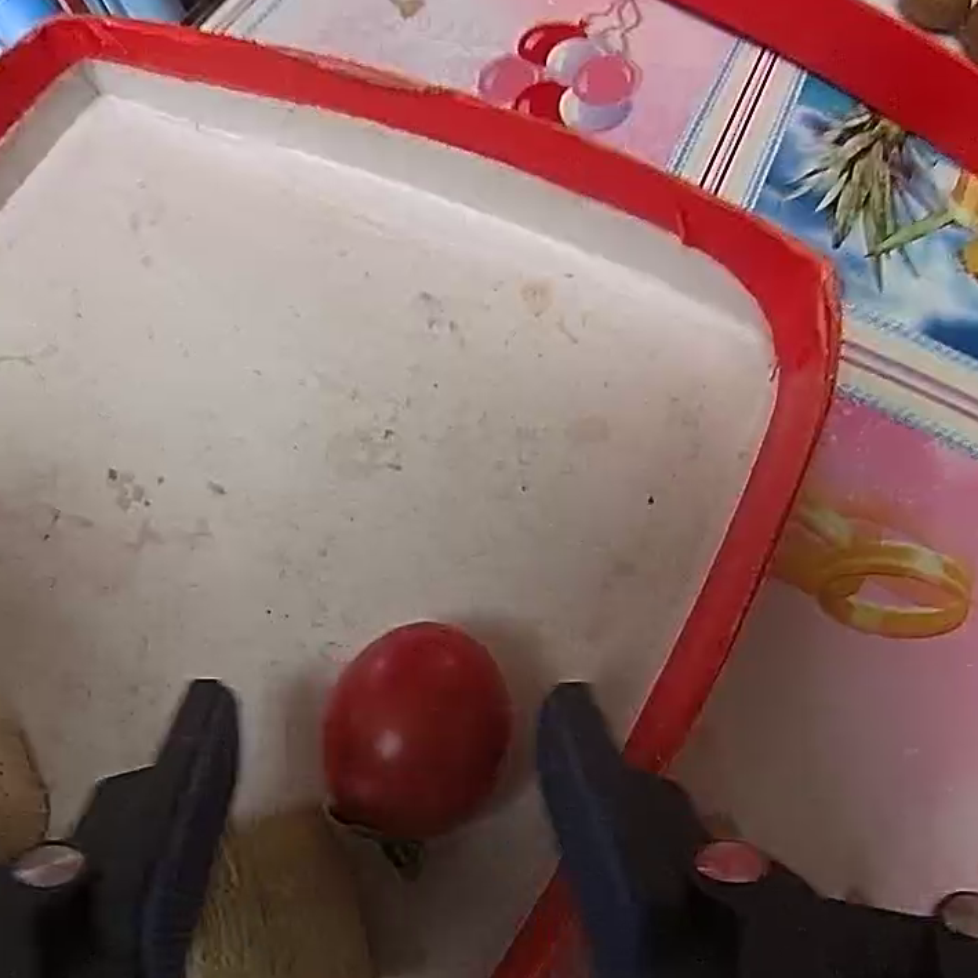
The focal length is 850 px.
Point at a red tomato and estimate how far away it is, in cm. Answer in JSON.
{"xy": [415, 727], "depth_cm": 11.8}
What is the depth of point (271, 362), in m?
0.172
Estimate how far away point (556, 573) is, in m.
0.148
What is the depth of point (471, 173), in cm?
16.9
